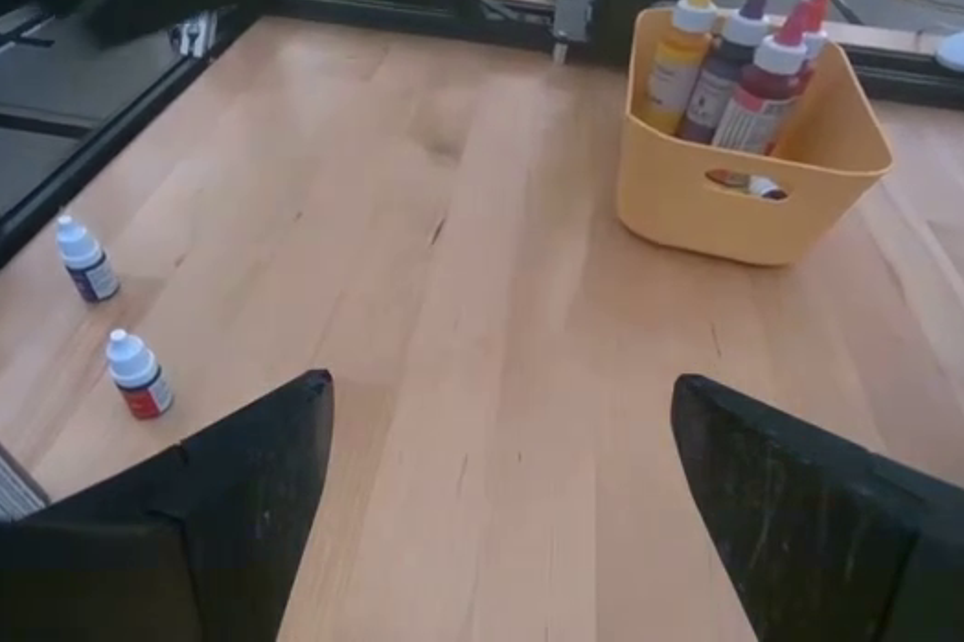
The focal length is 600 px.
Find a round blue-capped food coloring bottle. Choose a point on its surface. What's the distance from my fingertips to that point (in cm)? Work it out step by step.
Where the fingertips would meet: at (509, 412), depth ≈ 10.9 cm
Round blue-capped food coloring bottle: at (81, 254), depth ≈ 28.8 cm
Forward = object depth - fingertip depth = 28.8 - 10.9 = 17.9 cm
Right of the fingertips ≈ -18.9 cm
Down from the fingertips ≈ -4.5 cm
Straight-line distance = √(forward² + right² + down²) = √(17.9² + (-18.9)² + (-4.5)²) = 26.4 cm
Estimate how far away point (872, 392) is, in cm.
30.4
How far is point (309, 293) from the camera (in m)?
0.324
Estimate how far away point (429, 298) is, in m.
0.329
